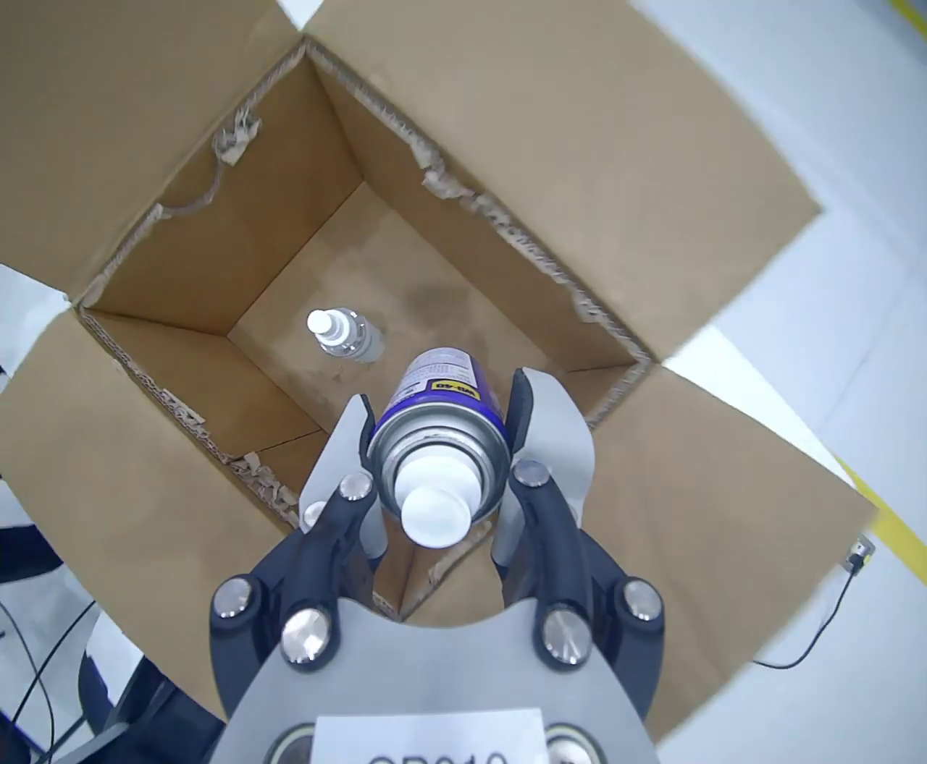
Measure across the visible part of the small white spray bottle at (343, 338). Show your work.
Physical size ≈ 4.0 cm
Endpoints: (340, 357), (350, 309)
Size in pixels = √((350 − 340)² + (357 − 309)²) = 49 px
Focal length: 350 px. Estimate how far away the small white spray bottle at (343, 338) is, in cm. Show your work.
Distance = focal length × physical size / size in pixels = 350 × 4.0 / 49 = 28.6 cm
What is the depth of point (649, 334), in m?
0.21
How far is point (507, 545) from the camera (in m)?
0.09
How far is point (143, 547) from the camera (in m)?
0.21
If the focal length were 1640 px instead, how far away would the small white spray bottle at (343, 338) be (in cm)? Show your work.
Distance = focal length × physical size / size in pixels = 1640 × 4.0 / 49 = 133.9 cm
